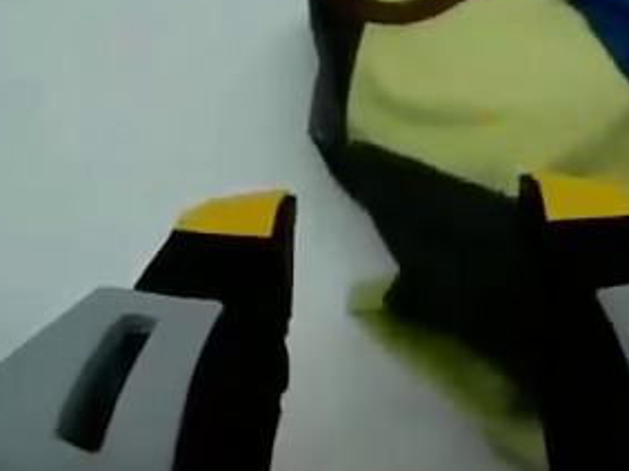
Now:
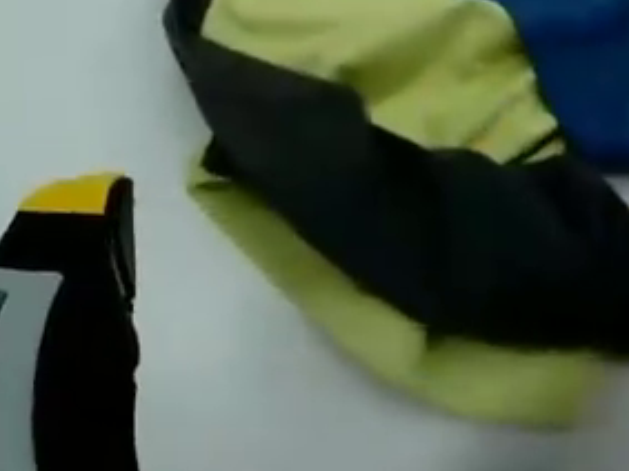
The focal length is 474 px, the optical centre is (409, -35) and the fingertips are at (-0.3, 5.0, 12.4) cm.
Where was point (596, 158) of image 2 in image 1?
out of view
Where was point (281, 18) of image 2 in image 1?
[437, 104]
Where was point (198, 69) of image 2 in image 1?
[365, 182]
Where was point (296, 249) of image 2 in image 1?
[479, 376]
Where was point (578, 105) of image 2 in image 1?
out of view
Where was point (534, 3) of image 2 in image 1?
out of view
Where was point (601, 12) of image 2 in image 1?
out of view
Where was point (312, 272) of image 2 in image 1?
[490, 394]
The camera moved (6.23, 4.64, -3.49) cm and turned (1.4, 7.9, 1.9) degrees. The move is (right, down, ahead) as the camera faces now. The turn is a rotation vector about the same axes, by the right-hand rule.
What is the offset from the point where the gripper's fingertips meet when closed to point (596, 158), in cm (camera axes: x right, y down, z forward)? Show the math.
Match in image 1: out of view, so can't triangulate
Depth ≈ 20.8 cm
Right of the camera ≈ 9.3 cm
Down from the camera ≈ 9.6 cm
From the fingertips = (right, down, depth) − fingertips = (9.3, 9.6, 20.8) − (-0.3, 5.0, 12.4) = (9.6, 4.6, 8.4) cm
Would the fingertips close on that exact spot? no
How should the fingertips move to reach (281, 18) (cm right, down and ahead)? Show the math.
Match in image 1: (437, 104)
Lens distortion: small
With the camera's turn undone = (437, 104) rotated by (-1.4, -7.9, -1.9) degrees = (376, 117)
Disparity in y = 117 − 18 = 99 px
Pixels from centre = 117 − (-35) = 152 px
Depth = (focal length × move down − pixels from centre × move ahead) ÷ disparity = (474 × 4.64 − 152 × (-3.49)) ÷ 99 = (2199.36 − (-530.48)) ÷ 99 = 2729.84 ÷ 99 = 27.6 cm
Right of the camera ≈ -7.7 cm
Down from the camera ≈ 3.2 cm
From the fingertips = (right, down, depth) − fingertips = (-7.7, 3.2, 27.6) − (-0.3, 5.0, 12.4) = (-7.4, -1.8, 15.2) cm
Would the fingertips close on that exact spot? no
